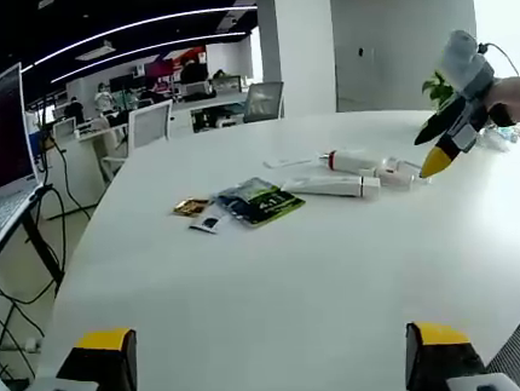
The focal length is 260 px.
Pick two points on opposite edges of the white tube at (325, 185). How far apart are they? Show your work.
True size ≈ 18.3 cm
Opposite edges: (284, 184), (379, 187)
Apparent size = √((379 - 284)² + (187 - 184)²) = 95 px
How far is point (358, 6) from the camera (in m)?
2.63
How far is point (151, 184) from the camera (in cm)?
60.1
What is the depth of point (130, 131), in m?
1.44
